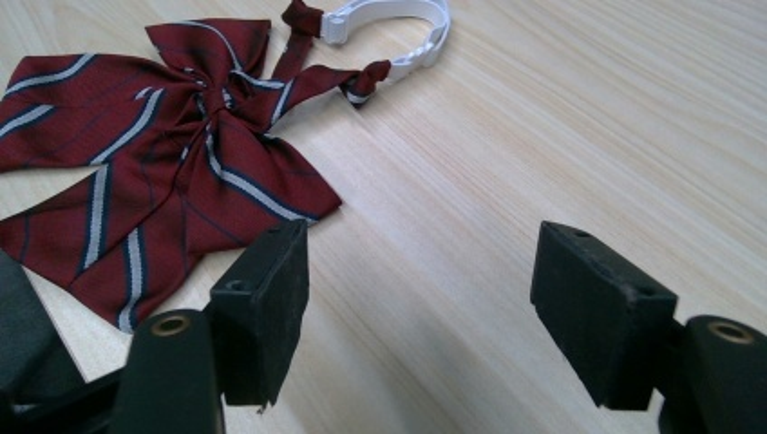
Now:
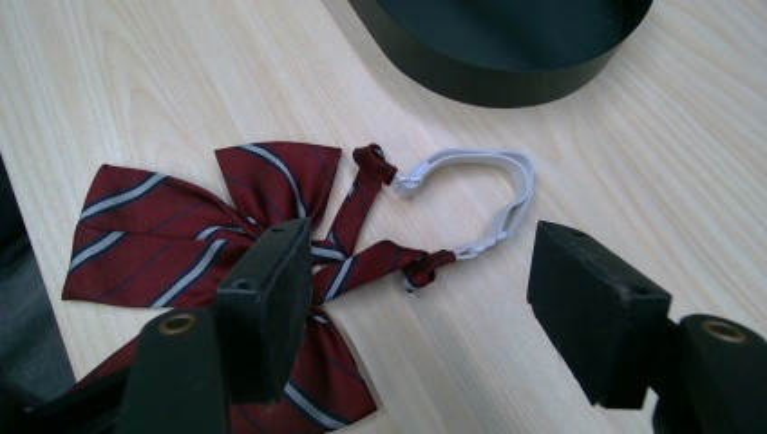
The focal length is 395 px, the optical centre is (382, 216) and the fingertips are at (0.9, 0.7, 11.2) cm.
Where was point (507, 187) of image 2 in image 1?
[428, 30]
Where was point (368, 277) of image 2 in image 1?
[309, 94]
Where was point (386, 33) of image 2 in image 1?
out of view
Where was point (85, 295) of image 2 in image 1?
[12, 163]
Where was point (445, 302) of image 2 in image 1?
[392, 117]
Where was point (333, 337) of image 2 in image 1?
[285, 150]
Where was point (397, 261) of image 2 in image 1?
[333, 80]
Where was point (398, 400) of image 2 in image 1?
[363, 199]
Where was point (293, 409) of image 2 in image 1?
[255, 208]
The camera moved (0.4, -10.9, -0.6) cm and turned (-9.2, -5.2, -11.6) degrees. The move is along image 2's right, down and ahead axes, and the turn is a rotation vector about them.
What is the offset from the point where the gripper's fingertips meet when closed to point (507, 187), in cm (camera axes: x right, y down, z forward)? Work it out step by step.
Match in image 1: (428, 30)
Lens distortion: small
Corrected for the turn = (428, 30) rotated by (9.2, 5.2, 11.6) degrees = (519, -40)
Disparity in y = -40 - 187 = -227 px
Pixels from centre = -40 - 216 = -256 px
Depth = (focal length * move down - pixels from centre * move ahead) / disparity = (395 * (-10.9) - (-256) * (-0.6)) / (-227) = (-4305.5 - 153.6) / (-227) = -4459.1 / (-227) = 19.6 cm
Right of the camera = (x - centre x) * depth / focal length = (507 - 382) * 19.6 / 395 = 6.2 cm
Down from the camera = (y - centre y) * depth / focal length = (187 - 216) * 19.6 / 395 = -1.4 cm
Offset = (right, down, depth) - fingertips = (6.2, -1.4, 19.6) - (0.9, 0.7, 11.2) = (5.3, -2.1, 8.4) cm
If I closed now, would that point be between the fingertips? no
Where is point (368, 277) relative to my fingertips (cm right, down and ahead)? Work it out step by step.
Match in image 1: (309, 94)
Lens distortion: small
Corrected for the turn = (309, 94) rotated by (9.2, 5.2, 11.6) degrees = (376, 13)
Disparity in y = 13 - 277 = -264 px
Pixels from centre = 13 - 216 = -203 px
Depth = (focal length * move down - pixels from centre * move ahead) / disparity = (395 * (-10.9) - (-203) * (-0.6)) / (-264) = (-4305.5 - 121.8) / (-264) = -4427.3 / (-264) = 16.8 cm
Right of the camera = (x - centre x) * depth / focal length = (368 - 382) * 16.8 / 395 = -0.6 cm
Down from the camera = (y - centre y) * depth / focal length = (277 - 216) * 16.8 / 395 = 2.6 cm
Offset = (right, down, depth) - fingertips = (-0.6, 2.6, 16.8) - (0.9, 0.7, 11.2) = (-1.5, 1.9, 5.6) cm
If I closed now, would that point be between the fingertips? no
